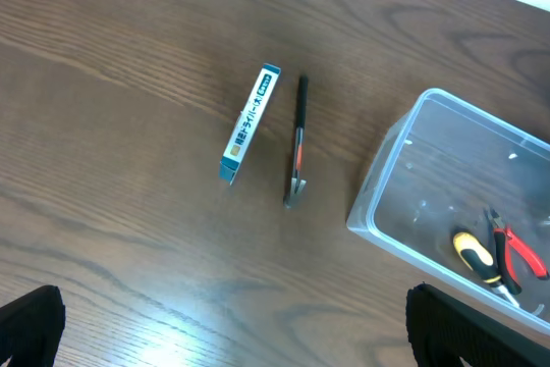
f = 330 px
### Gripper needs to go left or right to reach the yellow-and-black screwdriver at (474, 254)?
right

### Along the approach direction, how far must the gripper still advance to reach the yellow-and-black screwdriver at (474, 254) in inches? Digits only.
10.2

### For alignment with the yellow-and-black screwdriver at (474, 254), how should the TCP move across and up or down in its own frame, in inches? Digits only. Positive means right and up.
11.3, -7.4

